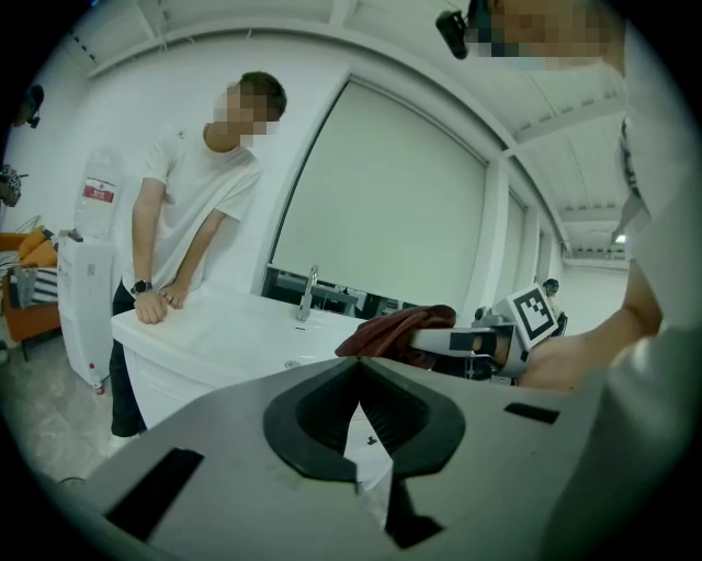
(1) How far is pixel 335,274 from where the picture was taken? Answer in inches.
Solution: Somewhere near 38.0 in.
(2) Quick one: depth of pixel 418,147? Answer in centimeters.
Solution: Maybe 102.7 cm.
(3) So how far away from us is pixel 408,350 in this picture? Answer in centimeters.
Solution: About 18.5 cm.
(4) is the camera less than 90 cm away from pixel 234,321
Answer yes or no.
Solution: Yes
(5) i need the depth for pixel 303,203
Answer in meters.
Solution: I'd say 0.881 m.
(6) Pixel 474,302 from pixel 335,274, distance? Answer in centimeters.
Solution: The distance is about 119.4 cm.
